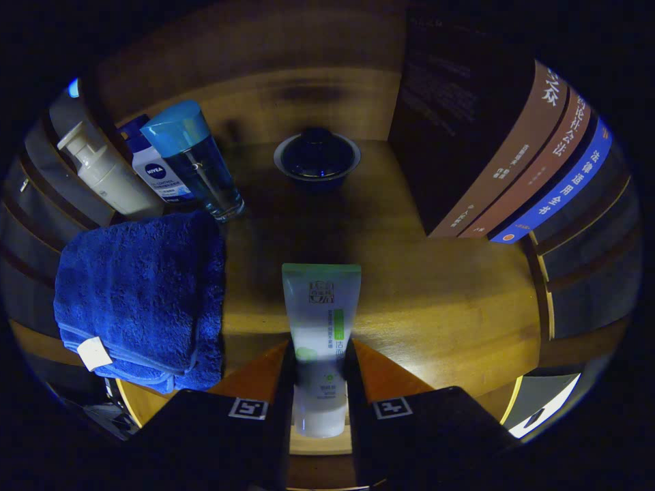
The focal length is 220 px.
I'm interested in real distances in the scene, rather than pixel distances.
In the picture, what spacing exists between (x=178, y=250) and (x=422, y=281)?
0.660 ft

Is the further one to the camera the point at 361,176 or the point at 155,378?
the point at 361,176

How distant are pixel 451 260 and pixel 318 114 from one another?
0.772 feet

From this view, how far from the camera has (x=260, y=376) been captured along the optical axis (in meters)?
0.084

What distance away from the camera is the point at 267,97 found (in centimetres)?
18.9

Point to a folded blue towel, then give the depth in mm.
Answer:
(143, 297), 111 mm

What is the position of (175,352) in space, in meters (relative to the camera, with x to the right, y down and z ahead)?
(-0.097, 0.078, 0.102)

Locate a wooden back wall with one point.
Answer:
[263, 61]

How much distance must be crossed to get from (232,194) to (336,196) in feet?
0.342

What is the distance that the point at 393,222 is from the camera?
21.3 cm

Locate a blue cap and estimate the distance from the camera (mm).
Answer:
(179, 127), 94 mm

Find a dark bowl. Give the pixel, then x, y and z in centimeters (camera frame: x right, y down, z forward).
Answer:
(317, 160), at (-0.8, -8.3, 17.8)

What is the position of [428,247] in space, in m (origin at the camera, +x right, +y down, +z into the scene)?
(0.098, 0.001, 0.201)

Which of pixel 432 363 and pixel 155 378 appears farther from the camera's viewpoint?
pixel 432 363

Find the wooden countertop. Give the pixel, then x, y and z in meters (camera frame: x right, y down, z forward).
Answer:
(447,300), at (0.109, 0.056, 0.176)

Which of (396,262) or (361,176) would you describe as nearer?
(396,262)

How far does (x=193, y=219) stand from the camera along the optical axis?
0.496ft

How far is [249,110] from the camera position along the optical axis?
0.203 m

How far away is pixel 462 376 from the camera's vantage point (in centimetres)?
14.0

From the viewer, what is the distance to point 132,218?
6.90 inches

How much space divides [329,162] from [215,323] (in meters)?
0.179

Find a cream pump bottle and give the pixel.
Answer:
(109,178)

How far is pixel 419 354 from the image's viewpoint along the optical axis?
154 millimetres
